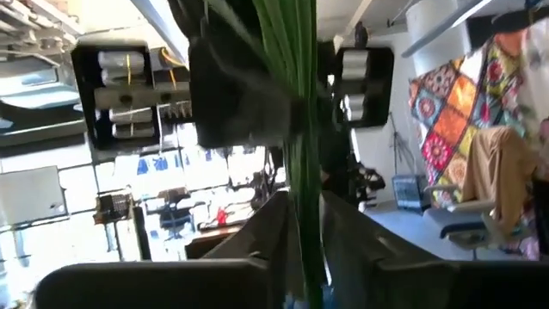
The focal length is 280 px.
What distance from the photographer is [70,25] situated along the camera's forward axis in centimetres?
291.6

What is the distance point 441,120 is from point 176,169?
3215 mm

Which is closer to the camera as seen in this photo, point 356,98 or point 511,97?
point 356,98

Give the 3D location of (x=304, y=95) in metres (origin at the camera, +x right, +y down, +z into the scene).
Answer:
(0.011, -0.023, 0.107)

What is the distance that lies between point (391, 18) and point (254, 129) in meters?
4.763

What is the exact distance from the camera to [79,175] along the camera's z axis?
4180 millimetres

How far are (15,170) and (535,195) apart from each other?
5931mm

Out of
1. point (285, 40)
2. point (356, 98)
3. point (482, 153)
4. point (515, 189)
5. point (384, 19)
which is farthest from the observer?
point (384, 19)

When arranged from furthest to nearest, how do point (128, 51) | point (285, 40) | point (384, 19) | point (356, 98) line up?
point (384, 19) → point (356, 98) → point (128, 51) → point (285, 40)

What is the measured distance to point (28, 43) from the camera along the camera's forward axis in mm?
2945

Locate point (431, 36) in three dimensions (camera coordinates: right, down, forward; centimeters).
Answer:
(210.7, -158.2, 369.4)

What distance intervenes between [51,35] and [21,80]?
93.3 centimetres

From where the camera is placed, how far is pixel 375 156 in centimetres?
434.9

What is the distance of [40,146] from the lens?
4143 millimetres

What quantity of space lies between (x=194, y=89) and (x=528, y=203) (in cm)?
232.6

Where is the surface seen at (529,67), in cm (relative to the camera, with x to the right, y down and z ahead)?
(173.2, -59.0, 185.9)

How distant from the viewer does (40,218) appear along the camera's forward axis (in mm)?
4008

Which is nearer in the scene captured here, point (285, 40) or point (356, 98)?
point (285, 40)

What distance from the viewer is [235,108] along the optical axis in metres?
0.139

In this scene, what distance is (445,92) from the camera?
256.7 centimetres

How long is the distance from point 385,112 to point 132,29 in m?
3.810

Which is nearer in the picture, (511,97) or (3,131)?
(511,97)

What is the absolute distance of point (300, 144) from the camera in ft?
0.357
